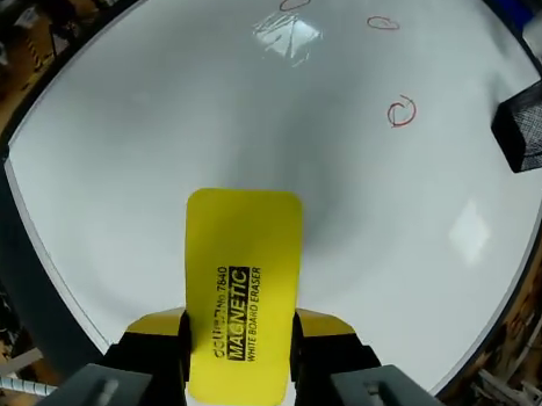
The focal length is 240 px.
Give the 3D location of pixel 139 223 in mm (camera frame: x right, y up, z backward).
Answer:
(-104, -16, -175)

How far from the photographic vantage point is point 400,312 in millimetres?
174

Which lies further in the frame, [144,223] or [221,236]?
[144,223]

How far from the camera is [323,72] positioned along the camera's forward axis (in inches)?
7.43

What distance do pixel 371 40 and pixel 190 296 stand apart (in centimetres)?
26.7

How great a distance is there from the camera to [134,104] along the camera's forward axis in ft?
0.599

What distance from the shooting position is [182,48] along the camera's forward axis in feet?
0.617

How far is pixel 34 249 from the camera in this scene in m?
0.168

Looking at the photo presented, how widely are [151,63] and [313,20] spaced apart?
0.167 m

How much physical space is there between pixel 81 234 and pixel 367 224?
0.807 ft

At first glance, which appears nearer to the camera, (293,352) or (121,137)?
(293,352)

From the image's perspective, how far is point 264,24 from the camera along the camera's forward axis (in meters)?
0.192

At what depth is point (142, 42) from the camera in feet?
0.619

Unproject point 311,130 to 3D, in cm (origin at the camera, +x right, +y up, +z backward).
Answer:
(3.3, 5.6, -18.4)

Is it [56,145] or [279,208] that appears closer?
[279,208]

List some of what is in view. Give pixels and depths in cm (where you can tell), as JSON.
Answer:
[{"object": "eraser", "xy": [240, 295], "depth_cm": 8.8}, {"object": "mesh holder", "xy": [530, 125]}]

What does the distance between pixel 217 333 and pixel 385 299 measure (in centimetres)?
14.9

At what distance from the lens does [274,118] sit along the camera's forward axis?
0.604ft
